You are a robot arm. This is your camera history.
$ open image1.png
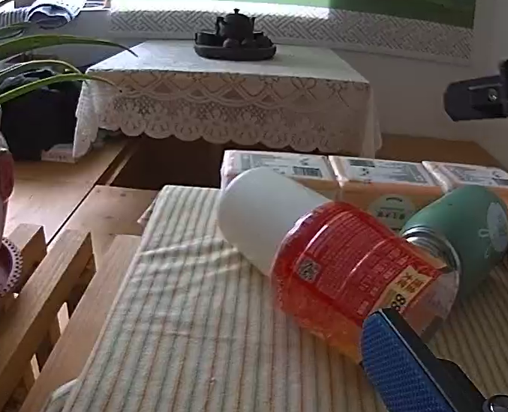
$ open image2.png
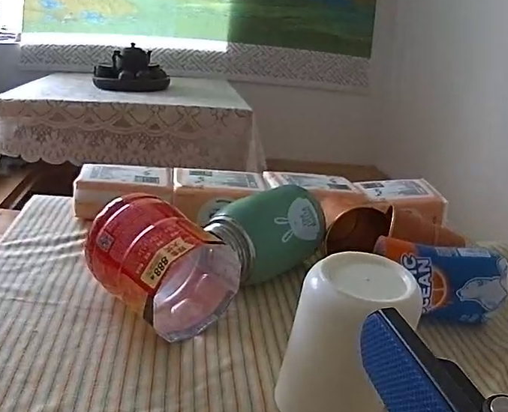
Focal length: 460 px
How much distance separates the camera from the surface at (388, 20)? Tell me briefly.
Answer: It's roughly 182.9 cm from the lens.
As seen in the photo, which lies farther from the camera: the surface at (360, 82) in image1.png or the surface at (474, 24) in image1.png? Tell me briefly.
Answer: The surface at (474, 24) in image1.png is further.
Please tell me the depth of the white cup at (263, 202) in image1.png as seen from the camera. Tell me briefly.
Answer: Roughly 34.4 cm.
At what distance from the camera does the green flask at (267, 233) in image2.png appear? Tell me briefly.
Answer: I'd say 38.4 cm.
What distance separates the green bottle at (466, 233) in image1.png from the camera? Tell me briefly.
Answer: About 31.1 cm.
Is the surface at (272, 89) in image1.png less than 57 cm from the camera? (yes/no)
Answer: No.
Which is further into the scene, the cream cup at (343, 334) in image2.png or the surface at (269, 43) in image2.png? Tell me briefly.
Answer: The surface at (269, 43) in image2.png, I'd say.
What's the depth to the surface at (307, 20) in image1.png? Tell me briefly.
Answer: I'd say 165.7 cm.
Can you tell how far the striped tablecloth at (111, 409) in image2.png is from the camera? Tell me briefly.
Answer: Approximately 25.3 cm.
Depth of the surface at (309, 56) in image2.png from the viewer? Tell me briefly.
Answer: It's 184.4 cm away.
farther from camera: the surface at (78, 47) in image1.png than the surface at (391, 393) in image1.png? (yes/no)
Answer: Yes.
